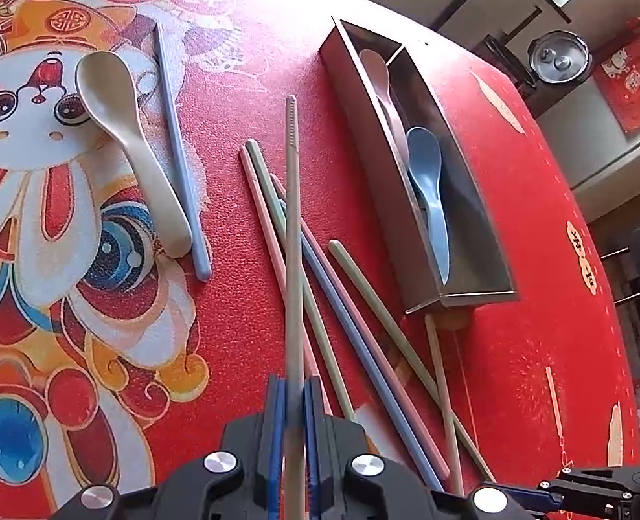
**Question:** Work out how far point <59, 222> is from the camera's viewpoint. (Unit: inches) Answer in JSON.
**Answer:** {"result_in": 6.8}

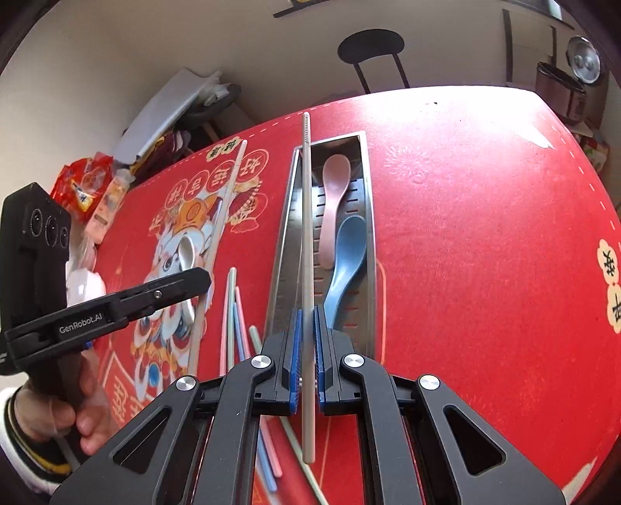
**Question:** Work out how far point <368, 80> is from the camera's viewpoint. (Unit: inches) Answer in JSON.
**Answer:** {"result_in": 34.2}

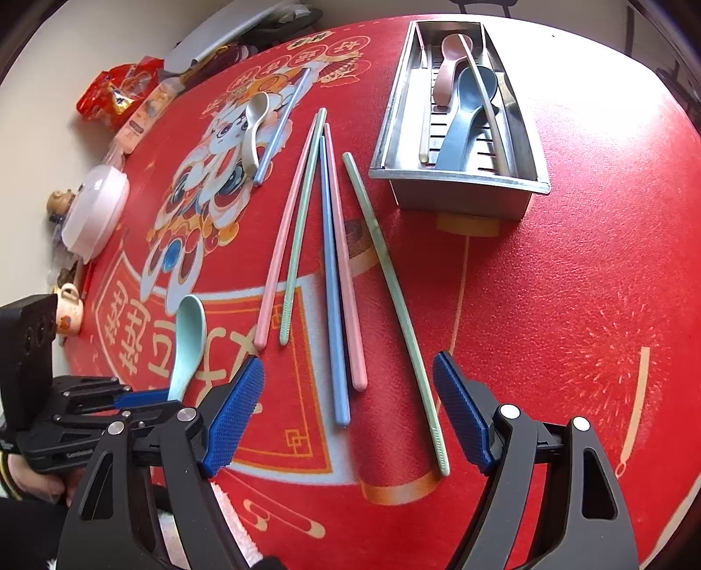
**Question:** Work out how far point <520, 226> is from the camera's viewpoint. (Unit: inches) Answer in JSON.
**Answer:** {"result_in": 5.4}

